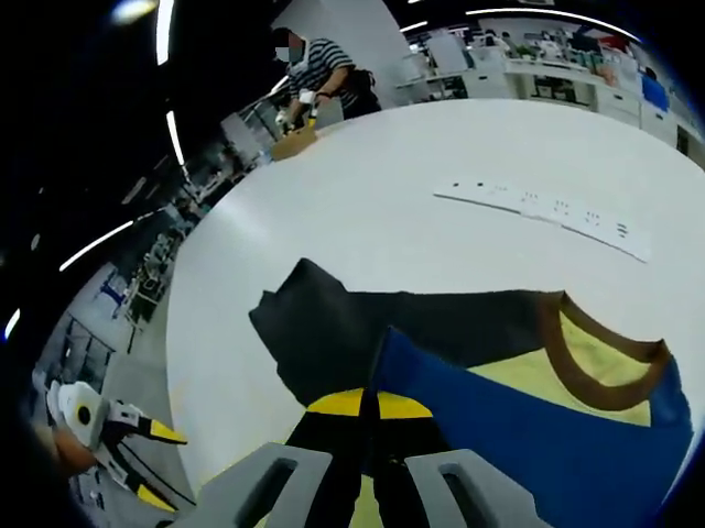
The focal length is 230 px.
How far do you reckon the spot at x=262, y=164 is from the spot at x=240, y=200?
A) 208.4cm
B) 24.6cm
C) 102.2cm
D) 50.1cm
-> D
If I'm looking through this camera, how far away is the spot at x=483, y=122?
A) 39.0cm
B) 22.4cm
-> A
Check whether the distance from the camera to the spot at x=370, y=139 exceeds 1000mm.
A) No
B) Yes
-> A
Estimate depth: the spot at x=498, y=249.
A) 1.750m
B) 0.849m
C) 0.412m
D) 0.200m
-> D
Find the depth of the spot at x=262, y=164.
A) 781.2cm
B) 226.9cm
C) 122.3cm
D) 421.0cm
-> C
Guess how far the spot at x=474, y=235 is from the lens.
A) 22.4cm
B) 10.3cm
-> A
